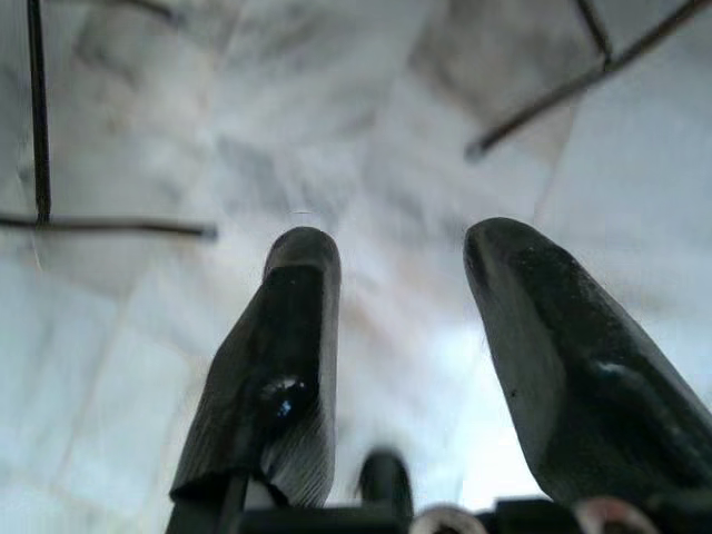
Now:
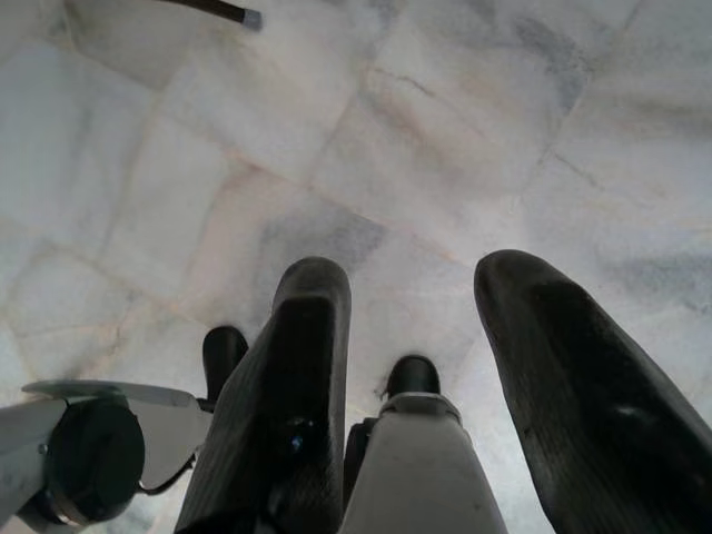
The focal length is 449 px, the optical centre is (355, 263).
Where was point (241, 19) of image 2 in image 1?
[200, 234]
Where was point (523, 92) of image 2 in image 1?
[457, 280]
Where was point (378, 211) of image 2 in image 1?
[339, 403]
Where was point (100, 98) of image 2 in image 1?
[64, 311]
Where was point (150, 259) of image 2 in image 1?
[113, 473]
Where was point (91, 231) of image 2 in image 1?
[50, 449]
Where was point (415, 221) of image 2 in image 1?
[374, 410]
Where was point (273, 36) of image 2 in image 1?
[229, 244]
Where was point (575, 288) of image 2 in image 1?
on the gripper
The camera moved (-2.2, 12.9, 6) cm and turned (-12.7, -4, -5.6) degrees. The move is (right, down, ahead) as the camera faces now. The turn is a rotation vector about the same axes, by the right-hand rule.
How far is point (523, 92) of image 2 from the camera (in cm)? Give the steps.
Match in image 1: (457, 280)
Lens distortion: small
Without the rotation = (457, 280) rotated by (12.7, 4, 5.6) degrees = (495, 191)
Disparity in y = 191 − 92 = 99 px
Pixels from centre = 191 − 263 = -72 px
Depth = (focal length × move down − pixels from centre × move ahead) ÷ disparity = (449 × 12.9 − (-72) × 6) ÷ 99 = (5792.1 − (-432)) ÷ 99 = 6224.1 ÷ 99 = 62.9 cm
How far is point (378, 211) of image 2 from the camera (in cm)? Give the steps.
Match in image 1: (339, 403)
Lens distortion: small
Without the rotation = (339, 403) rotated by (12.7, 4, 5.6) degrees = (362, 299)
Disparity in y = 299 − 211 = 88 px
Pixels from centre = 299 − 263 = 36 px
Depth = (focal length × move down − pixels from centre × move ahead) ÷ disparity = (449 × 12.9 − 36 × 6) ÷ 88 = (5792.1 − 216) ÷ 88 = 5576.1 ÷ 88 = 63.4 cm
